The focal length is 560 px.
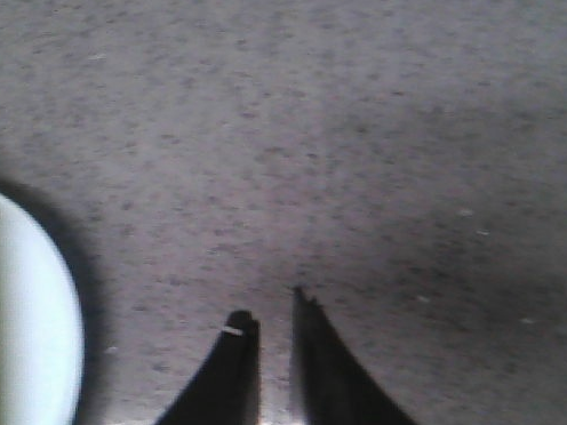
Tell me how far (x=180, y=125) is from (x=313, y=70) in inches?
2.92

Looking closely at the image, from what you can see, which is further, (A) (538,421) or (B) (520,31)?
(B) (520,31)

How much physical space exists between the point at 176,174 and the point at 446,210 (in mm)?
133

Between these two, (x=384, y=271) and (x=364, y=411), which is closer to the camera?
(x=364, y=411)

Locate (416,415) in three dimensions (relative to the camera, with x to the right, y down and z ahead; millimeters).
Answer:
(58, 88, 251)

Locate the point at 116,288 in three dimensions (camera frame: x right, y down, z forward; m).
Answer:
(-0.082, 0.037, 0.276)

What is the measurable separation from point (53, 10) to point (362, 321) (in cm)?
23.5

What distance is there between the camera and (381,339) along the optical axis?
258 mm

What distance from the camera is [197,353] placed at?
0.872 ft

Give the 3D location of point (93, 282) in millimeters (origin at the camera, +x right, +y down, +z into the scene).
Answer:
(-94, 35, 277)

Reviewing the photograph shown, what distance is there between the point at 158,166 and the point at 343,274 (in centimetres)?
10.8

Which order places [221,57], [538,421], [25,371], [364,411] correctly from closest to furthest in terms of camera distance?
[364,411]
[538,421]
[25,371]
[221,57]

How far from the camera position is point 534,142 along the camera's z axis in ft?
0.880

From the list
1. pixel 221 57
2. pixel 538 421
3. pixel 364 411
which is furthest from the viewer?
pixel 221 57

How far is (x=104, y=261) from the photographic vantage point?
279mm

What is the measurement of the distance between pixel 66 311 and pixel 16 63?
0.142 m

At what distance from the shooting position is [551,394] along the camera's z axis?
0.814 ft

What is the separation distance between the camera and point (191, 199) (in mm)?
280

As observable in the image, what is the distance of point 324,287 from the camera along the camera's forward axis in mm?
265

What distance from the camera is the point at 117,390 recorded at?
26.7 cm

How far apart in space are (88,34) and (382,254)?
0.640ft

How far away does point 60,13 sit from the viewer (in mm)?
307

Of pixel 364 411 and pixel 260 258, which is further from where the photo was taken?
pixel 260 258
